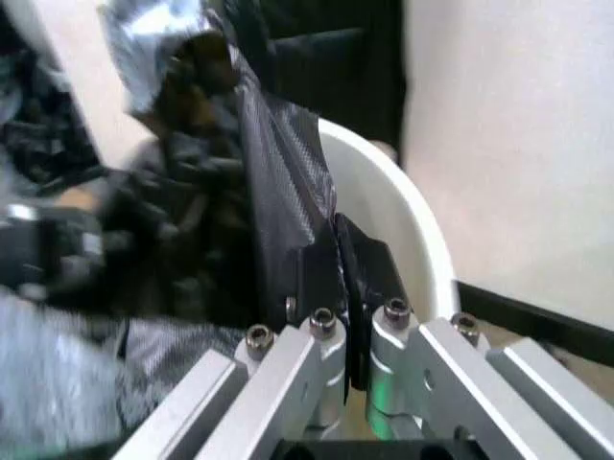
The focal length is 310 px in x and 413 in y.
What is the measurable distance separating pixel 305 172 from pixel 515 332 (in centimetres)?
46.8

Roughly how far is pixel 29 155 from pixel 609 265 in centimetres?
114.4

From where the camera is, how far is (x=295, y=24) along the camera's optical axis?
361 millimetres

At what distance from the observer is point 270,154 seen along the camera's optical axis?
13.9 centimetres

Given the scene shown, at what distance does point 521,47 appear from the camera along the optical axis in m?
0.30

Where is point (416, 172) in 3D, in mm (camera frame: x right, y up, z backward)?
(155, 60, -422)

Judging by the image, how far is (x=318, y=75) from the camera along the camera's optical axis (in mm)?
385

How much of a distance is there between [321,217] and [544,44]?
12.16 inches

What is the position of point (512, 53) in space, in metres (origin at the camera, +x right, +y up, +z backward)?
(0.213, 0.135, -0.310)

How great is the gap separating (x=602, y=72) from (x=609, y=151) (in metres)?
0.07

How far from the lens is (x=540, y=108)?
32.4 cm

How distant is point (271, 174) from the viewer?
0.14 meters

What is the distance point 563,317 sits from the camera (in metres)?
0.43

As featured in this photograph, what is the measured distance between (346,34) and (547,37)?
0.20 m

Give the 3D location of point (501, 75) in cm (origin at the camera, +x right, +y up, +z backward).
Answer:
(20.9, 12.4, -32.4)

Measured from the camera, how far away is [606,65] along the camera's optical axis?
287 mm

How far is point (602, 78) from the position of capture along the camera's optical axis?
11.49 inches

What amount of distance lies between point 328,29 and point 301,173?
0.27m
